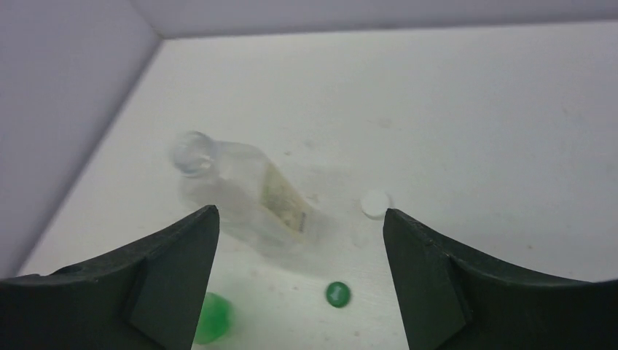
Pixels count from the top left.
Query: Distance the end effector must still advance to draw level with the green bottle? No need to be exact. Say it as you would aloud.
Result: Thirty-six millimetres.
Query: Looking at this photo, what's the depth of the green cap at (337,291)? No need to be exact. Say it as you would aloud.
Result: Three hundred eighty-five millimetres.
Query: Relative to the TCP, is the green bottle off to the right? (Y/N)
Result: N.
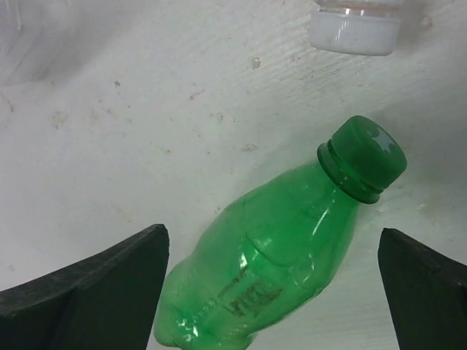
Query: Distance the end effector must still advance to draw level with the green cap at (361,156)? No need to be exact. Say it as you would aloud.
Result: Seventeen millimetres.
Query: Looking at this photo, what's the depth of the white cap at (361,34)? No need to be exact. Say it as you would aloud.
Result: One hundred twenty millimetres.
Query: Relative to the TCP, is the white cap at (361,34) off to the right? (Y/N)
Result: Y.
